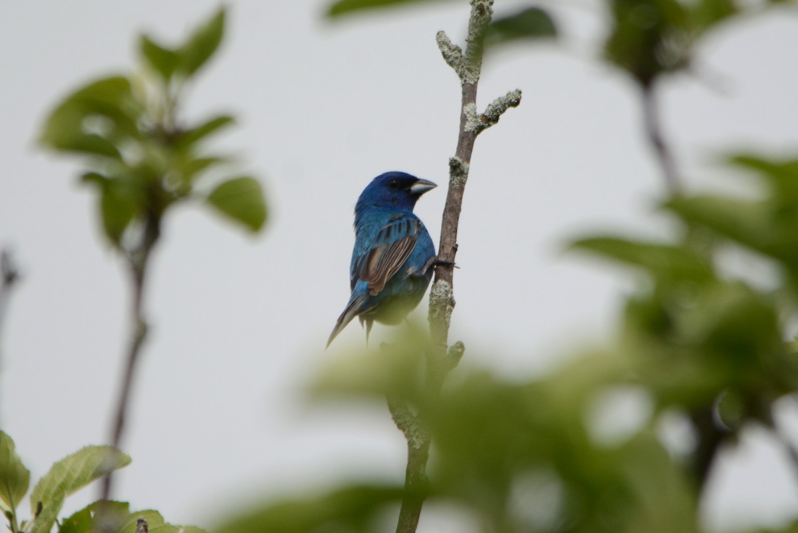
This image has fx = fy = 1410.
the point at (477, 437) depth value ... 30.7 centimetres
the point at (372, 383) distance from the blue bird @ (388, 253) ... 58.0 centimetres
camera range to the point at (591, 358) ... 30.8 centimetres
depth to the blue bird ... 88.5 centimetres
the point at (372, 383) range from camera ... 30.5 centimetres
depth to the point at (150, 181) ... 45.6 centimetres
